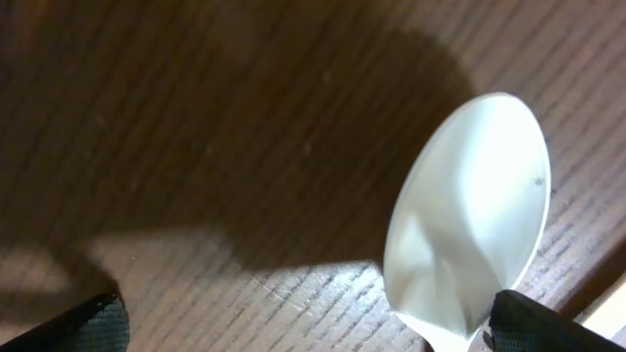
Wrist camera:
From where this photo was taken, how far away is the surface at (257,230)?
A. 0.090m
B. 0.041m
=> A
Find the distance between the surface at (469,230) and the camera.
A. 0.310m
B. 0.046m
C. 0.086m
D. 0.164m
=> C
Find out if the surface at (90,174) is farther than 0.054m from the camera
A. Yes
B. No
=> A
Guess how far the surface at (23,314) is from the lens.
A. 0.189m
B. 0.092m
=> B
